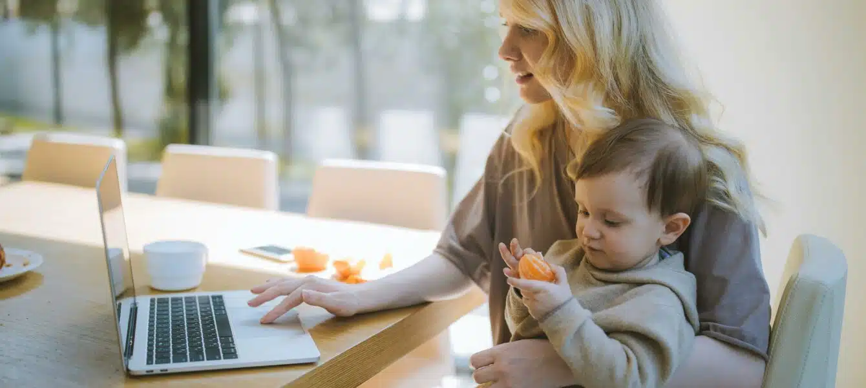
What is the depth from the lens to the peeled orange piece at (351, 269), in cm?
159.1
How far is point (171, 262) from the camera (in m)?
1.427
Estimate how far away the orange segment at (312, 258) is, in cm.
165.1
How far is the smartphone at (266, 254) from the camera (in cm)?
177.2
